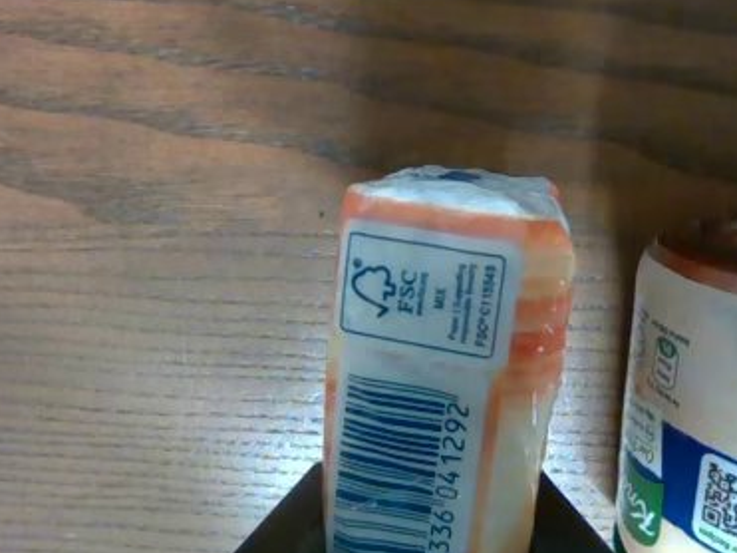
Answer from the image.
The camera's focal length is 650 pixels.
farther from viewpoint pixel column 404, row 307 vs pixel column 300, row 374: pixel column 300, row 374
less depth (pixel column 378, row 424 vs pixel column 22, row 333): pixel column 378, row 424
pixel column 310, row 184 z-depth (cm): 14.0
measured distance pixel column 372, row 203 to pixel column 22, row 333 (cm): 12.4
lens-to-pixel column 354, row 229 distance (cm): 6.7
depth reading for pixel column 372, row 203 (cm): 6.7
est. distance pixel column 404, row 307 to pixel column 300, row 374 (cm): 9.1
